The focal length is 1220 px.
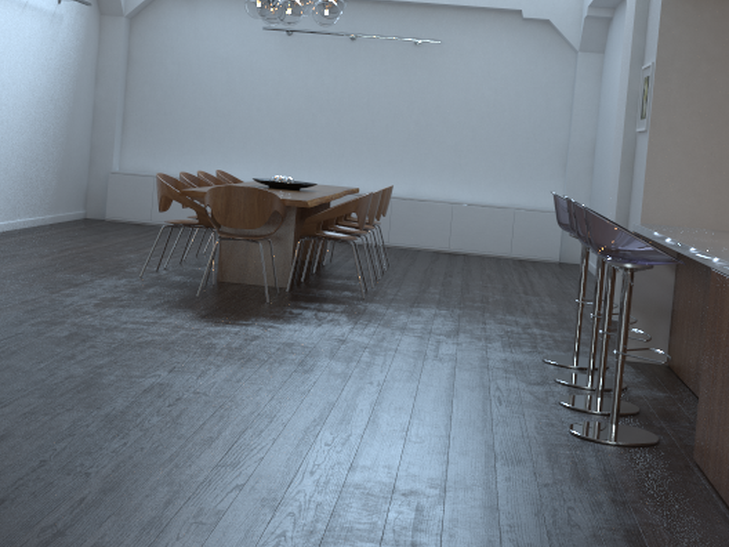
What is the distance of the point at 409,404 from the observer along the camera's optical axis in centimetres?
582

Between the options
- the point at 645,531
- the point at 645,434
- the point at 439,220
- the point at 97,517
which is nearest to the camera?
the point at 97,517

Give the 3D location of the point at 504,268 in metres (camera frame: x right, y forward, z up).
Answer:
(1.52, 13.34, 0.06)

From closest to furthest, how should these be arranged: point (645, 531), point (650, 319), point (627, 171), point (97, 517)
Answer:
point (97, 517) → point (645, 531) → point (650, 319) → point (627, 171)

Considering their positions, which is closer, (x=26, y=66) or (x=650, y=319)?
(x=650, y=319)

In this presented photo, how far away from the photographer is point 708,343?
16.6 ft

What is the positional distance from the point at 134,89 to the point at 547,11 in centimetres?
525

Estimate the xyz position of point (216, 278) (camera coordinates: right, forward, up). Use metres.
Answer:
(-1.23, 10.14, -0.04)

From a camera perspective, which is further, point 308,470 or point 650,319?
point 650,319

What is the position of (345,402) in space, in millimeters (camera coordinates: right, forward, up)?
(-87, 5722, -596)

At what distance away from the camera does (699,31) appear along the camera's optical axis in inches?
344

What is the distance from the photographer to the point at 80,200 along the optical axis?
15.1 meters

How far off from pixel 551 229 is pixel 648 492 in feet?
33.4

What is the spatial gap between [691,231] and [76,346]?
3540 millimetres

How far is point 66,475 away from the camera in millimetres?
4159

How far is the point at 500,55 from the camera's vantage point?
15.0 m

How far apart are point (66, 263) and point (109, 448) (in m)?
5.98

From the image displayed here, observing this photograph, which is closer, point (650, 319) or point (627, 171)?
point (650, 319)

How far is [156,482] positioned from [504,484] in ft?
4.18

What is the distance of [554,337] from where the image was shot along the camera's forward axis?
27.7 ft

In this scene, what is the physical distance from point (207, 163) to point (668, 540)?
1196 centimetres

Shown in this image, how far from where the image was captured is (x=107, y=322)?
7403mm

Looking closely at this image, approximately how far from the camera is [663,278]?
7623 mm
